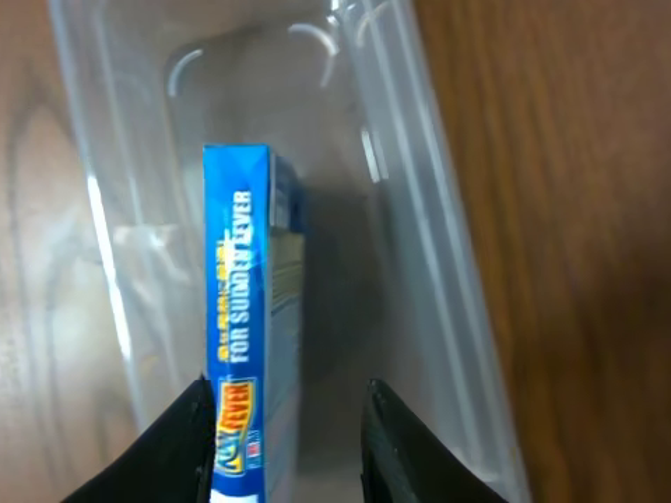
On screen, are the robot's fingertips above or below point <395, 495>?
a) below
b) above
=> b
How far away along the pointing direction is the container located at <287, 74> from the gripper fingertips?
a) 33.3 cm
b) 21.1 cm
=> b
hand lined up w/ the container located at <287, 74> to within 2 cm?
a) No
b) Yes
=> a
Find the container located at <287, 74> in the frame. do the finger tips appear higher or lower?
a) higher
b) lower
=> b
